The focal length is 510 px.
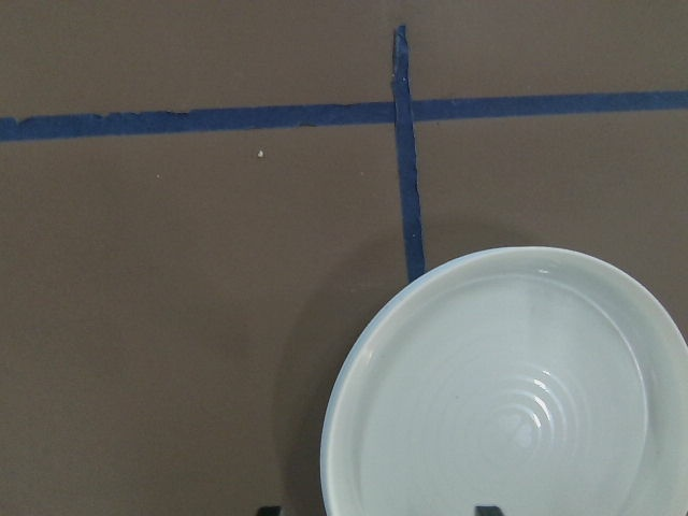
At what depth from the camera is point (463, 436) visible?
240 millimetres

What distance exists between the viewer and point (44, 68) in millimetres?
213

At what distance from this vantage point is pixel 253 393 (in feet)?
0.761

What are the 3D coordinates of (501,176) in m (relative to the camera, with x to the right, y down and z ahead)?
(0.079, -0.045, 0.253)

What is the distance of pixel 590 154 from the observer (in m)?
0.263

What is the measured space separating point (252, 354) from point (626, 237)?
8.09 inches

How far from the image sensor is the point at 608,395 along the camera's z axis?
253 millimetres

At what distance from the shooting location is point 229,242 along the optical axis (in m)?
0.229

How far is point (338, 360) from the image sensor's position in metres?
0.239

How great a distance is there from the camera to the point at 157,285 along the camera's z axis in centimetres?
22.3

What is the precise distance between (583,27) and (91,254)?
264mm

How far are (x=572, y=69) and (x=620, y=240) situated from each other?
93 millimetres

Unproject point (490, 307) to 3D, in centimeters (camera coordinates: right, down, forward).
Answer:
(7.0, 1.9, 24.0)

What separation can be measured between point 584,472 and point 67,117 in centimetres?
29.2

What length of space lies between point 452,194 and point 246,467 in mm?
161

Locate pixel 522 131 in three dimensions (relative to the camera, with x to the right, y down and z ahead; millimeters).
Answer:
(90, -68, 255)

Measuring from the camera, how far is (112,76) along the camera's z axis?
0.715 ft

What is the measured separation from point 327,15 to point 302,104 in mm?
43
